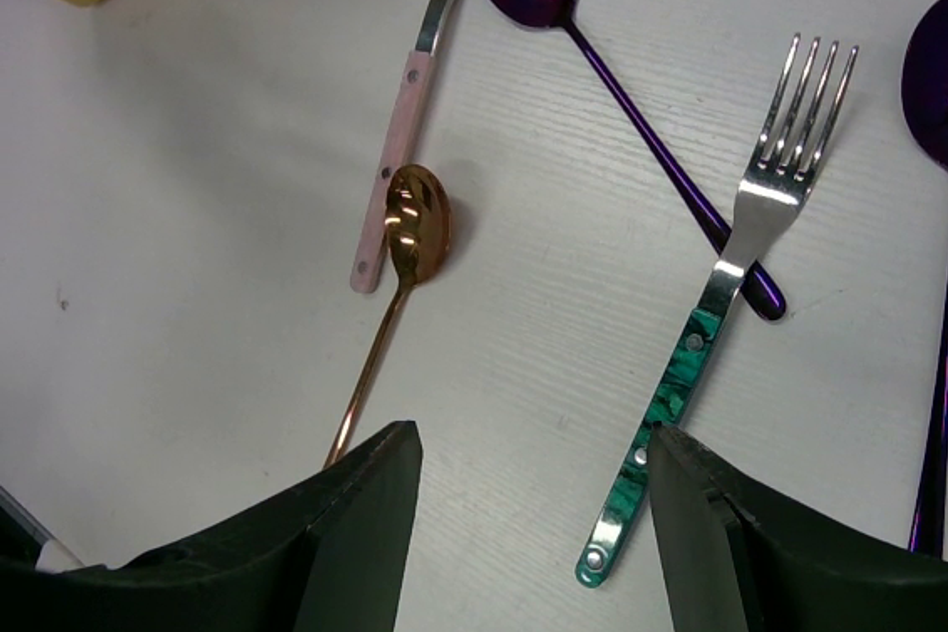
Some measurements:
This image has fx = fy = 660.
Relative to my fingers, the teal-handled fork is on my right.
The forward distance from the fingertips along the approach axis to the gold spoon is 14.4 cm.
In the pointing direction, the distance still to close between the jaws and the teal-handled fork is 11.7 cm.
